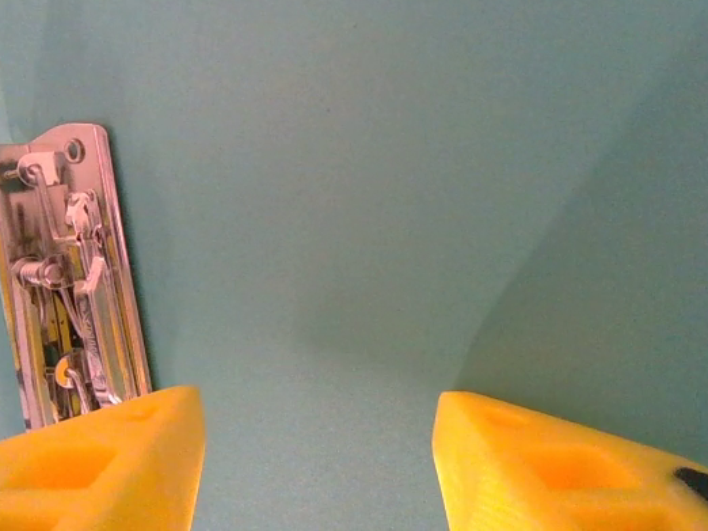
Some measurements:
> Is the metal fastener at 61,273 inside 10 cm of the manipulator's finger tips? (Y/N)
Y
